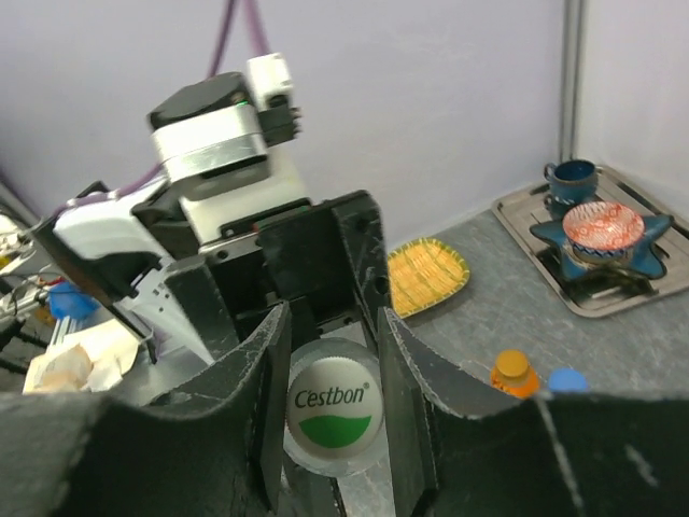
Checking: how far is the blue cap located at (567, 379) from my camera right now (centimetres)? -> Close to 38.4 cm.
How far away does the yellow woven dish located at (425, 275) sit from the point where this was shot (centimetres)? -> That's 81.4 cm.
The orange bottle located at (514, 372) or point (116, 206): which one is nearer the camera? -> Point (116, 206) is closer to the camera.
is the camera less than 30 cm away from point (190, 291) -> Yes.
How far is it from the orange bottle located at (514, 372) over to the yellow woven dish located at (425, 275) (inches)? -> Estimated: 12.8 in.
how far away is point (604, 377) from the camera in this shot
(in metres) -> Maybe 0.588 m.
